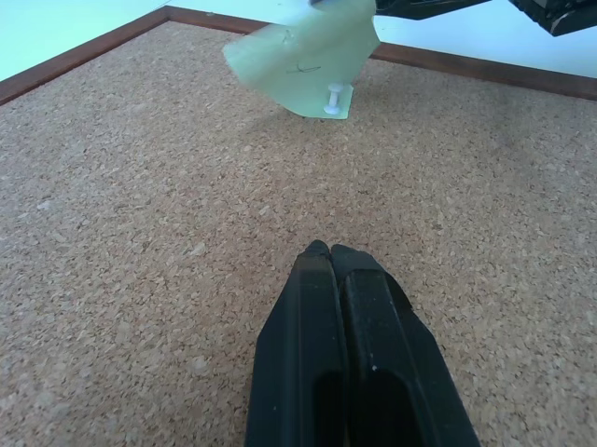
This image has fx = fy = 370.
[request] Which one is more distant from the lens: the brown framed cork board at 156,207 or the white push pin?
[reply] The white push pin
